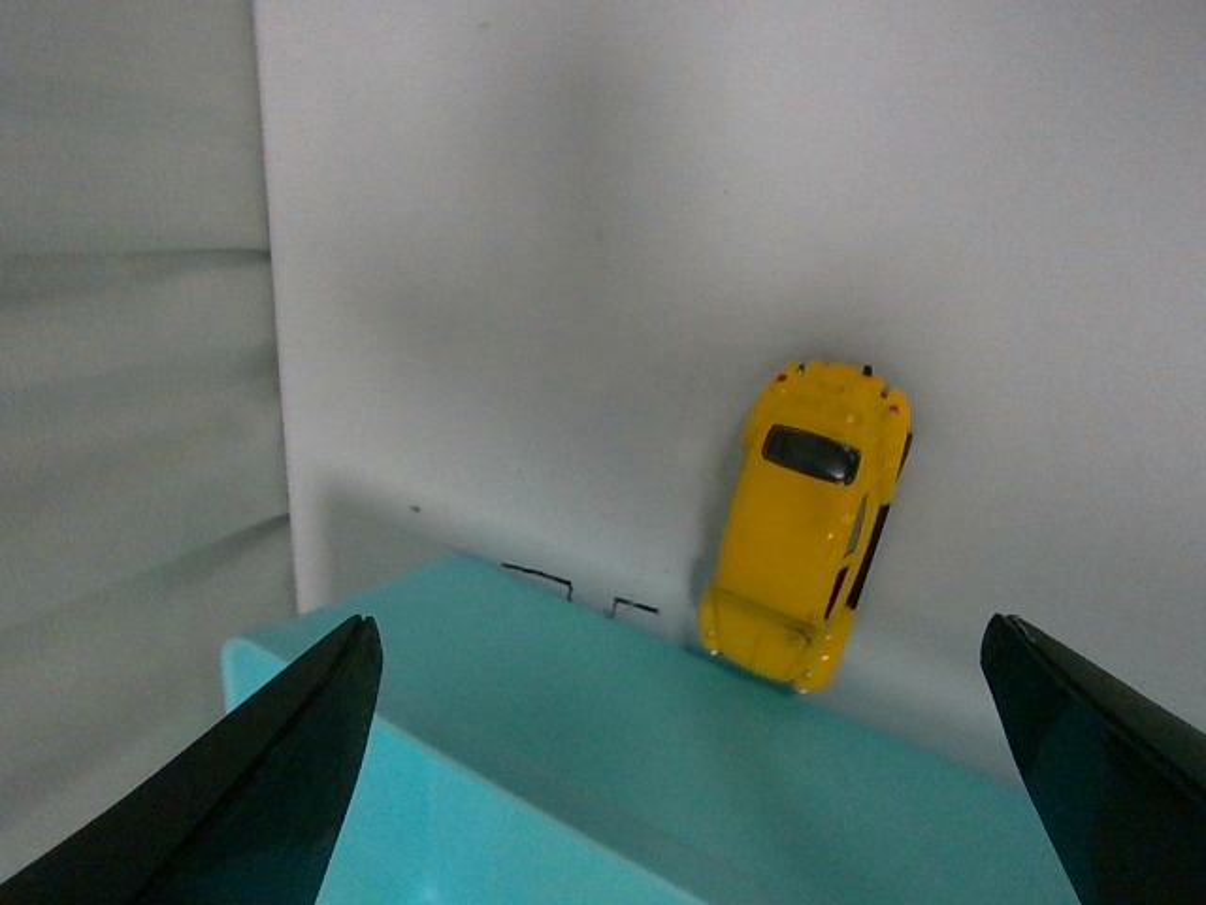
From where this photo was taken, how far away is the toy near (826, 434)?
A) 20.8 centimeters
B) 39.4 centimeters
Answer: A)
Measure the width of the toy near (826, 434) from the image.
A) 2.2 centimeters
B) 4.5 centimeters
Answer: B)
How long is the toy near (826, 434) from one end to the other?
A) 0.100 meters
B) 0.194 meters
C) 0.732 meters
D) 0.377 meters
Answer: A)
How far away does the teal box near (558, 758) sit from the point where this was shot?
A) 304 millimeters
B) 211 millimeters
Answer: B)
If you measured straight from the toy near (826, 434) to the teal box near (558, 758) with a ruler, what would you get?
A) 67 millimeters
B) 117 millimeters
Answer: B)
